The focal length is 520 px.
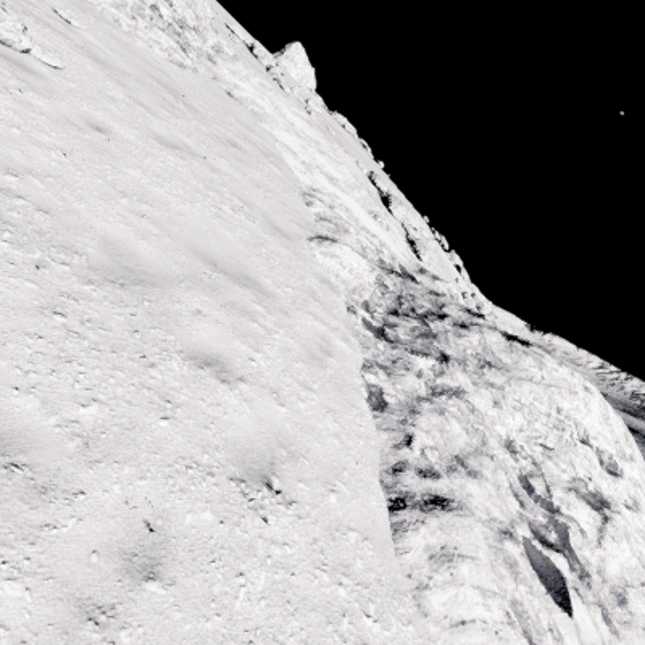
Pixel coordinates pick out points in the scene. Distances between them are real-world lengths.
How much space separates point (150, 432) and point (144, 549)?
0.91 m

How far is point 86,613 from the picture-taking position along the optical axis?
2.66 m

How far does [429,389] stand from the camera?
7.73 m

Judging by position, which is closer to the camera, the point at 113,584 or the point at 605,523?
the point at 113,584

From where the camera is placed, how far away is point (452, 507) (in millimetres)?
5694

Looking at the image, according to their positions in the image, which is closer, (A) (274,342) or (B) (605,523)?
(A) (274,342)

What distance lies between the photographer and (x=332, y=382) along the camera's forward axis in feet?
21.2

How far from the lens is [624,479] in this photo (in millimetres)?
9019

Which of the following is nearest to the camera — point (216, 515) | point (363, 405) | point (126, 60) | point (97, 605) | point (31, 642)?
point (31, 642)

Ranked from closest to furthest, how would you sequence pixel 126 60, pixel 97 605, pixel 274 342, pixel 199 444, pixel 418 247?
pixel 97 605, pixel 199 444, pixel 274 342, pixel 126 60, pixel 418 247

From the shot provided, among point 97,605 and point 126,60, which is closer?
point 97,605

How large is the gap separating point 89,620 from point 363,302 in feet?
23.5

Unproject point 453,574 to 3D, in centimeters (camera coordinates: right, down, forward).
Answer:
(130, 248, 483)

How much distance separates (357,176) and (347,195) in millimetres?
3432

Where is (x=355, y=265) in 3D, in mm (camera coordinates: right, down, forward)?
(659, -1061, 10000)

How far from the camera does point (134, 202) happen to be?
21.1ft

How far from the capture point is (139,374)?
4.16 m

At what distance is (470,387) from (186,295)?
4.75 metres

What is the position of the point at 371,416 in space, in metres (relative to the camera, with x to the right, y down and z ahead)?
(0.65, 1.24, 6.58)

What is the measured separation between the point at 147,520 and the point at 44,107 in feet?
18.8

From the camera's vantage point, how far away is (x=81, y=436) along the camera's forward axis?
11.1 feet

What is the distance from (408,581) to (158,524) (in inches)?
103

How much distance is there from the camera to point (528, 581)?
5616 millimetres
